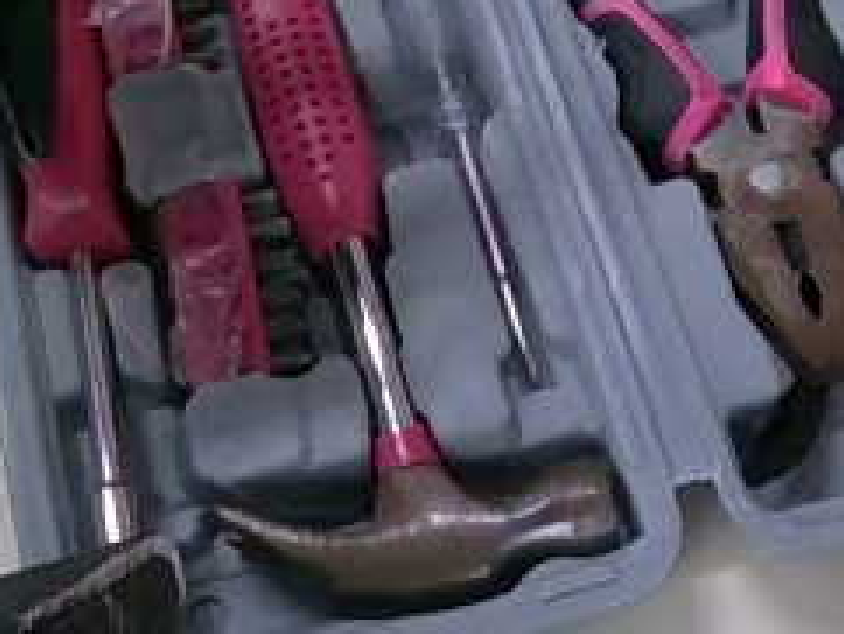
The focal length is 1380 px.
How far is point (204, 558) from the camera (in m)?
0.264
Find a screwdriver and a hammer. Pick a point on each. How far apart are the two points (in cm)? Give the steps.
Screwdriver: at (75, 229), depth ≈ 28.3 cm
Hammer: at (439, 537), depth ≈ 25.7 cm
Offset across the image ≈ 9.8 cm
Depth offset = 28.3 − 25.7 = 2.6 cm
Distance = √(offset across the image² + depth offset²) = √(9.8² + 2.6²) = 10.1 cm
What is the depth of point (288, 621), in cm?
25.8
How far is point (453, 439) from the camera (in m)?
0.267
